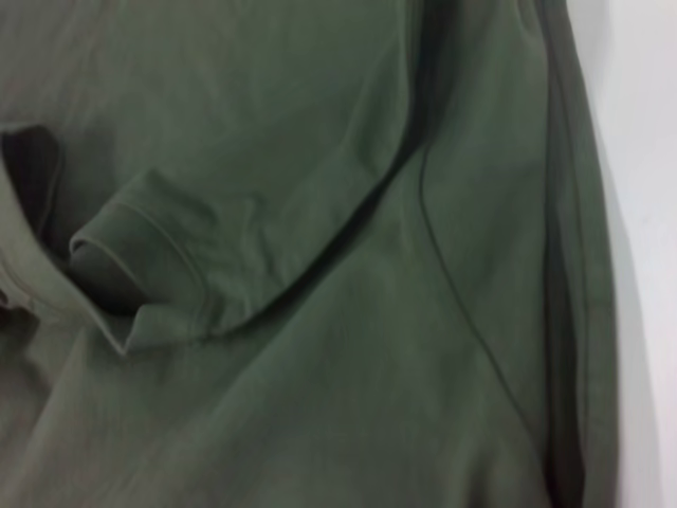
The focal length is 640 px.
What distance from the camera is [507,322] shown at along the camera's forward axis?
0.206 m

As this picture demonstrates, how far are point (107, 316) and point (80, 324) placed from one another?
0.118 feet

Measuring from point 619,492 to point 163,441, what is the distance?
162 millimetres

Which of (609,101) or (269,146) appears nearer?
(609,101)

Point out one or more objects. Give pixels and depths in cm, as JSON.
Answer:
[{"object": "shirt", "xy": [317, 266], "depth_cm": 24.7}]

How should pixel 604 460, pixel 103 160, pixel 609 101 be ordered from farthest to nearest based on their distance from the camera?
pixel 103 160, pixel 609 101, pixel 604 460

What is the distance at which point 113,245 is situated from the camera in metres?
0.270

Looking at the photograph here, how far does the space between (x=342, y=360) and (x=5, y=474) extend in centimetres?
16.5

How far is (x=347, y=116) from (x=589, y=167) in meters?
0.101

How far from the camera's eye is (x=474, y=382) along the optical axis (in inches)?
8.01

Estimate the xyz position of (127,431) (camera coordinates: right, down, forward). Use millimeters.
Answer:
(-87, 70, 258)

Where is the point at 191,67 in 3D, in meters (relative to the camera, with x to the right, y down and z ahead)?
(-0.078, -0.096, 0.327)

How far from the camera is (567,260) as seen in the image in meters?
0.206

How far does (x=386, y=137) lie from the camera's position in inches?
10.02

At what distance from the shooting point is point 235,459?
0.231 meters

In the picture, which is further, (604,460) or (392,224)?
(392,224)

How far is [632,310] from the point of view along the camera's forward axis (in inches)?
7.57

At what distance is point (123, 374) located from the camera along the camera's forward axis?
0.270 meters
